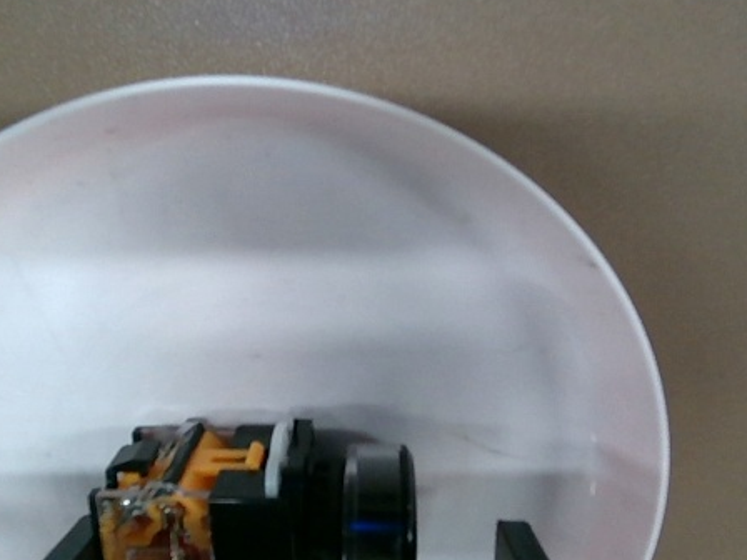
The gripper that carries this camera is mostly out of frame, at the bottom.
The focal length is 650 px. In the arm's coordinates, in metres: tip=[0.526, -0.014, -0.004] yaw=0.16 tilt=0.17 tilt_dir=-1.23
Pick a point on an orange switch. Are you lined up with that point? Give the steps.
Orange switch: at (255, 524)
Spot straight below the gripper: (311, 535)
Offset right in the image ≈ -0.010 m
Offset up in the image ≈ 0.021 m
Image right, in the arm's axes = (cos(yaw), sin(yaw)) = (cos(0.16), sin(0.16)) = (0.987, 0.159)
Image up, in the arm's axes = (-sin(yaw), cos(yaw)) = (-0.159, 0.987)
Move = offset right · image right + offset up · image up = -0.010 · (0.987, 0.159) + 0.021 · (-0.159, 0.987) = (-0.013, 0.019) m
Target = tip + move = (0.526, -0.014) + (-0.013, 0.019) = (0.513, 0.005) m
Distance to move = √((-0.013)² + 0.019²) = 0.023 m
Lined up (within 0.02 m)? 0.023 ≥ 0.02, so no
